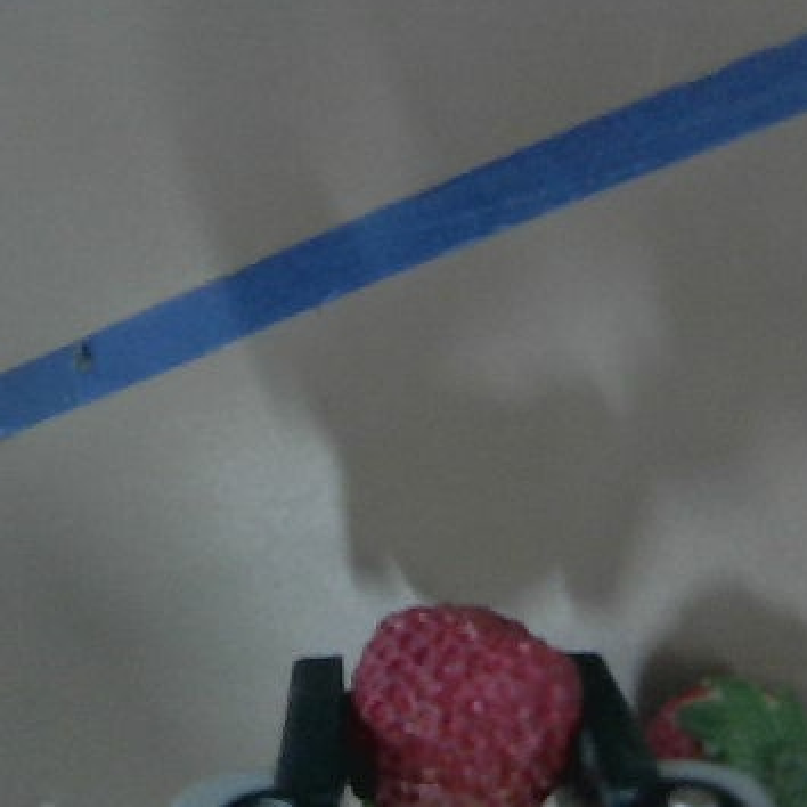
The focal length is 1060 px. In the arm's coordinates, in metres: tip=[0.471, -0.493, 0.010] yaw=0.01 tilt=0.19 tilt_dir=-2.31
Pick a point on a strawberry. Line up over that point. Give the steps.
Strawberry: pixel (468, 707)
Going straight down, the gripper lands at: (448, 721)
Gap right in the image ~ 0.004 m
Gap up in the image ~ 0.017 m
Image right, in the arm's axes = (cos(yaw), sin(yaw)) = (cos(0.01), sin(0.01)) = (1.000, 0.010)
Image up, in the arm's axes = (-sin(yaw), cos(yaw)) = (-0.010, 1.000)
Move = gap right * image right + gap up * image up = 0.004 * (1.000, 0.010) + 0.017 * (-0.010, 1.000) = (0.004, 0.017) m
New position = tip + move = (0.471, -0.493) + (0.004, 0.017) = (0.475, -0.476) m
Distance to move = sqrt(0.004**2 + 0.017**2) = 0.017 m
Lined up to begin with (within 0.02 m)? 0.017 < 0.02, so yes
